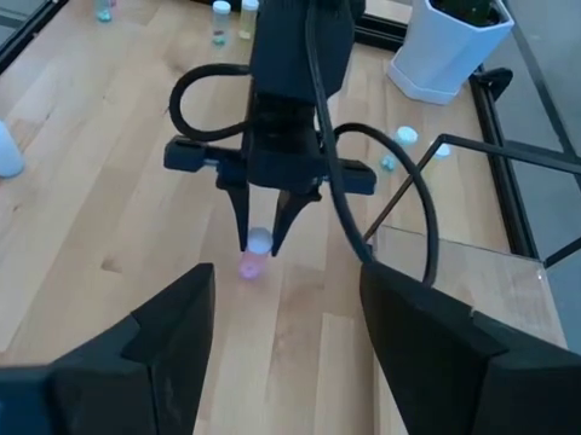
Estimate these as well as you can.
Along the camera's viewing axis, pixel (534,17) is 3072mm out.
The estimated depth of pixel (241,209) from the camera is 350mm.
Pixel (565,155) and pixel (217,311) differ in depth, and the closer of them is pixel (217,311).
